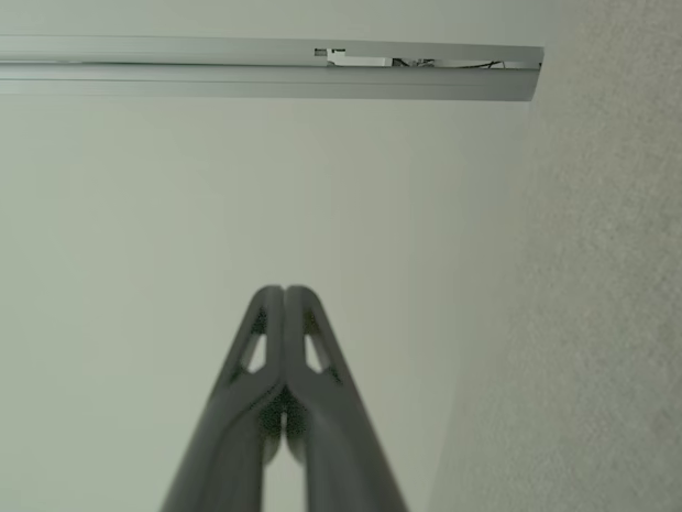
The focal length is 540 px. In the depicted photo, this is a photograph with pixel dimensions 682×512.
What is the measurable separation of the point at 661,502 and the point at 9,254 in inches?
35.78

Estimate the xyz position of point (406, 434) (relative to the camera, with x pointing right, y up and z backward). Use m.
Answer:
(0.126, -0.343, -1.040)

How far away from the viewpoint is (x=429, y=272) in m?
0.82

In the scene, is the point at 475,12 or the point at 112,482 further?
the point at 112,482

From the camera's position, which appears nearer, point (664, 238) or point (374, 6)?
point (664, 238)

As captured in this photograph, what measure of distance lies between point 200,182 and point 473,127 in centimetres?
37.3

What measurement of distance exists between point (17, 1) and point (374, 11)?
42.9cm

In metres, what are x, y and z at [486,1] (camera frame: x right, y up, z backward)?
(0.163, 0.285, -0.623)

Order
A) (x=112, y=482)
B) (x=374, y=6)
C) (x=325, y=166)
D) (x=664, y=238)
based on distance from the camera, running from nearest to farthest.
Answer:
(x=664, y=238) → (x=374, y=6) → (x=325, y=166) → (x=112, y=482)

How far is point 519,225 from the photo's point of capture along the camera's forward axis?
366mm

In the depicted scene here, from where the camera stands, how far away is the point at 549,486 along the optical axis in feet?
0.98

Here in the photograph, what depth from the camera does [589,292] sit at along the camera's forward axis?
0.27 meters

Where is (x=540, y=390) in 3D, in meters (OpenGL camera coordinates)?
(0.114, -0.077, -0.316)

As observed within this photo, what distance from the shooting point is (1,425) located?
1066mm

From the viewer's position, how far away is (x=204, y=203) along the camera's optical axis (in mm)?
769

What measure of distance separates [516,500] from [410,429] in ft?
2.34

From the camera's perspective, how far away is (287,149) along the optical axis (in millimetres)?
721

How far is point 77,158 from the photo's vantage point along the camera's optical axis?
733mm

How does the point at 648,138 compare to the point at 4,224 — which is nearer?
the point at 648,138

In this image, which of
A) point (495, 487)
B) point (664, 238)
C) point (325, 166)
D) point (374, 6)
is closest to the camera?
point (664, 238)

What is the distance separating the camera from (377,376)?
0.95 metres

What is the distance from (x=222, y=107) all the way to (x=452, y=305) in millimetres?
458

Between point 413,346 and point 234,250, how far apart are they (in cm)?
33.9
